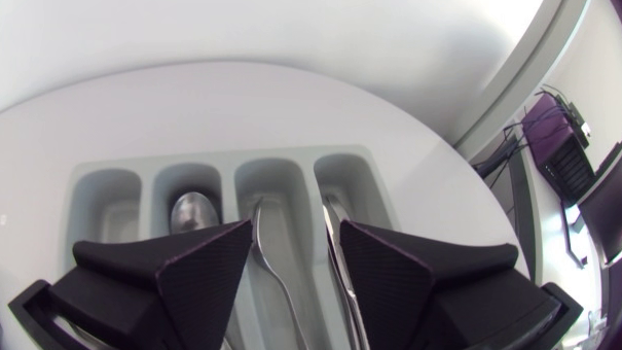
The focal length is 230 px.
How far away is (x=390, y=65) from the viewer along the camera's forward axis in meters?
0.465

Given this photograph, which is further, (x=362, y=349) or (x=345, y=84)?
(x=345, y=84)

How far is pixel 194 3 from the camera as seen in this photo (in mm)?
246

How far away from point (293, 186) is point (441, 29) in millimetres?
498

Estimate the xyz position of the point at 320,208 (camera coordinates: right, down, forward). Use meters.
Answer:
(0.007, 0.026, 0.181)

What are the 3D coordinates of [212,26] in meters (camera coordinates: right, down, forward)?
(-0.154, -0.234, 0.291)

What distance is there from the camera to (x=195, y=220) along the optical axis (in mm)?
172

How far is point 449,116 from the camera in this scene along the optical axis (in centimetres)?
72.3

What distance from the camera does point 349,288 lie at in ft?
0.619

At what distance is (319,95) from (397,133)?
13.5 cm

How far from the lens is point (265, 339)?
146mm

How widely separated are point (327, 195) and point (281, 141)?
8.6 centimetres

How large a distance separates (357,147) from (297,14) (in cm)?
26.5

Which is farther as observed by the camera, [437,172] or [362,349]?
[437,172]

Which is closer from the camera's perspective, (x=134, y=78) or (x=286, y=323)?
(x=286, y=323)

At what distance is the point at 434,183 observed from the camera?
1.007ft

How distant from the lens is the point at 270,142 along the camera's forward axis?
0.270 m
